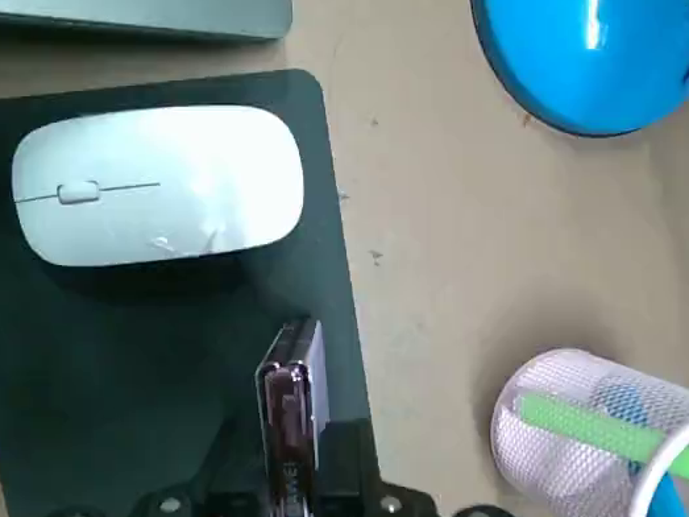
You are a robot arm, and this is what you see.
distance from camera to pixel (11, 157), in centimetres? The depth is 20.2 cm.
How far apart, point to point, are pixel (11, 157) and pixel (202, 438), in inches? Straight line: 5.6 in.
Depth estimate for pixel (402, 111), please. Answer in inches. Its depth is about 9.5 in.
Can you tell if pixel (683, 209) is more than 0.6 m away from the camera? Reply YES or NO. NO
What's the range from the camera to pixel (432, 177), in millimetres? Somewhere near 247 mm.
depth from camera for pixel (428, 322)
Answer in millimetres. Close to 250 mm.
